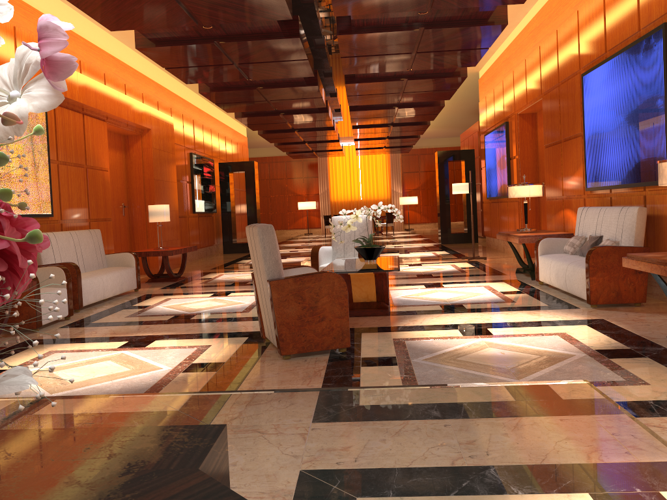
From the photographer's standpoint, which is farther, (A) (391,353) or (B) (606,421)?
(A) (391,353)

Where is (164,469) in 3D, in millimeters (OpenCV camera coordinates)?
(-195, 280, 667)

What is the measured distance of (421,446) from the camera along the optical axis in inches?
27.4

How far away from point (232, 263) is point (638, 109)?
28.4 feet

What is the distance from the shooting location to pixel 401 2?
632 cm

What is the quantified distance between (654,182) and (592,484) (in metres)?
5.67

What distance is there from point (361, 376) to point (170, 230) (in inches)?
348

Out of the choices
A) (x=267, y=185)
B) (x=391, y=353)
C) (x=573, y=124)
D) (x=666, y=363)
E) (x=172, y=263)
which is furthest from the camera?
(x=267, y=185)

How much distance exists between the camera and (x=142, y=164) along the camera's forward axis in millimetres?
10875

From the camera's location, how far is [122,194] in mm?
10700

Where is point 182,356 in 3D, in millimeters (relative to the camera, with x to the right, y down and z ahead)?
(-1129, 970, 4321)

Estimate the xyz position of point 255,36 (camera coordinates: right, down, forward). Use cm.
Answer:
(-101, -246, 746)

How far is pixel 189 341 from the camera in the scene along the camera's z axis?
4.83 m

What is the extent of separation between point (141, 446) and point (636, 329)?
4.58 m

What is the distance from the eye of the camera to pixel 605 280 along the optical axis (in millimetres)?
5377

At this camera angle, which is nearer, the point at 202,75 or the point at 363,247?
the point at 363,247

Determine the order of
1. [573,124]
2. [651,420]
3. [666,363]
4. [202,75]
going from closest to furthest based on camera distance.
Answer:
[651,420] < [666,363] < [573,124] < [202,75]

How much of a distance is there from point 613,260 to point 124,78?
8.41m

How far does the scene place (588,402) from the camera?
2.69 feet

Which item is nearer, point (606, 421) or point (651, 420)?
point (606, 421)

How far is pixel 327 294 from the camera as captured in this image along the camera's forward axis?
411cm

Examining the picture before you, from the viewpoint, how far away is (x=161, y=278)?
9659 millimetres

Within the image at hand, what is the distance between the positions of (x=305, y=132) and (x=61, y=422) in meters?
15.7
